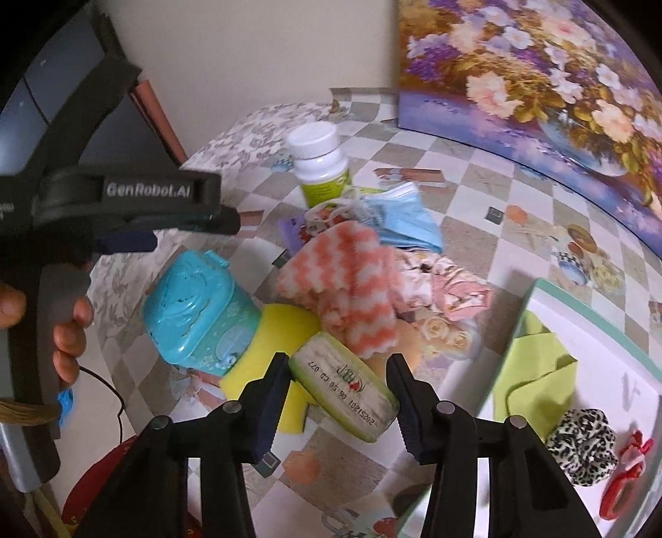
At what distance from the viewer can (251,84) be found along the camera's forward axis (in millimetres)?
555

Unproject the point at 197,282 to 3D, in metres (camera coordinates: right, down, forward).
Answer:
(-0.100, -0.006, 0.164)

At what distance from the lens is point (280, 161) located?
0.382m

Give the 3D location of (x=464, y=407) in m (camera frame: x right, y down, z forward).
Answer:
(0.101, 0.090, 0.166)

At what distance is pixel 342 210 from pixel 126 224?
163 millimetres

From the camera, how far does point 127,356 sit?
0.258 metres

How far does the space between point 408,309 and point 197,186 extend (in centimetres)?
17.0

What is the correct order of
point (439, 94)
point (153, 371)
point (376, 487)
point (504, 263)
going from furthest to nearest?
point (439, 94) → point (153, 371) → point (504, 263) → point (376, 487)

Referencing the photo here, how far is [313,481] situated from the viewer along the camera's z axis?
16.1 cm

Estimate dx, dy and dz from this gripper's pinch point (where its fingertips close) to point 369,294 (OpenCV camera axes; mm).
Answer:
(22, -34, 39)

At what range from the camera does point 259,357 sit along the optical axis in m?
0.191

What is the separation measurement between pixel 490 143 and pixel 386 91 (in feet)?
0.714

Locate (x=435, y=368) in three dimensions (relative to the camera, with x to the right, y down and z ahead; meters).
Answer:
(0.080, 0.062, 0.186)

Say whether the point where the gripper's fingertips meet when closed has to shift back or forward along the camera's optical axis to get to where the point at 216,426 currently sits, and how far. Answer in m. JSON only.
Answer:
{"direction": "back", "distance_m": 0.064}

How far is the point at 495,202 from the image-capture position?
25.1 cm

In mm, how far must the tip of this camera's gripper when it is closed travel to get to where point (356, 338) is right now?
47

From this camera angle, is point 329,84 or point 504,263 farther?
point 329,84

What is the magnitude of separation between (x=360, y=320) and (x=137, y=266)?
40.8 cm

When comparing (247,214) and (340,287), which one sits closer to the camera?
(340,287)

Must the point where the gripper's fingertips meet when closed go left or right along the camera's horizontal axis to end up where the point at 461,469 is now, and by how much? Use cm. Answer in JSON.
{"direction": "right", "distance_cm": 3.1}

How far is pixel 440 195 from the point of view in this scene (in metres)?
0.273

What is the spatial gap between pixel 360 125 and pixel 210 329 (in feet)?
1.420

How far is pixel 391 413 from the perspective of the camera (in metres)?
0.091

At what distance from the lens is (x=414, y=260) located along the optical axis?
0.648 ft

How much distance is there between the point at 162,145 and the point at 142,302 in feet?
4.256

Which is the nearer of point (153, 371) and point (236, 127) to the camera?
point (153, 371)

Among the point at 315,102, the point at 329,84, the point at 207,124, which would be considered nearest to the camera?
the point at 329,84
